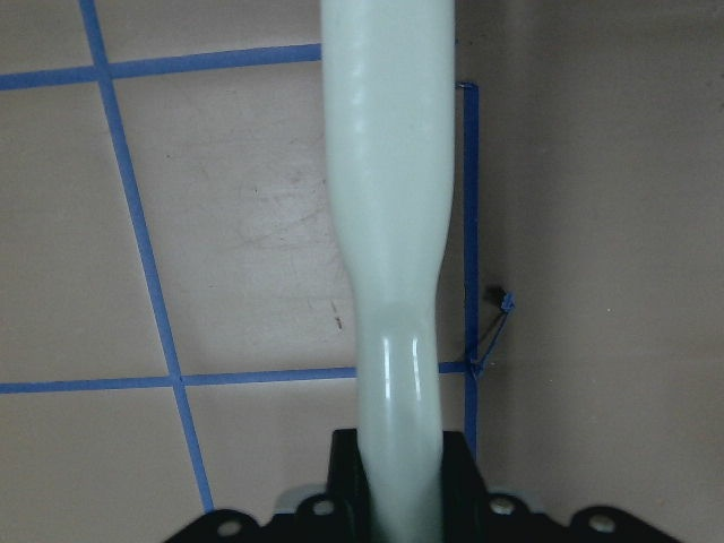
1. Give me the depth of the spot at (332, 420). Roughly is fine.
0.44 m
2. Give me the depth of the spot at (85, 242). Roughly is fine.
0.39 m
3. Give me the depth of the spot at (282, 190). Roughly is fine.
0.37 m
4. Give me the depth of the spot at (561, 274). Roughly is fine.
0.39 m
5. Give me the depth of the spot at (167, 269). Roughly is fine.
0.40 m
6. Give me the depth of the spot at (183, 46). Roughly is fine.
0.34 m
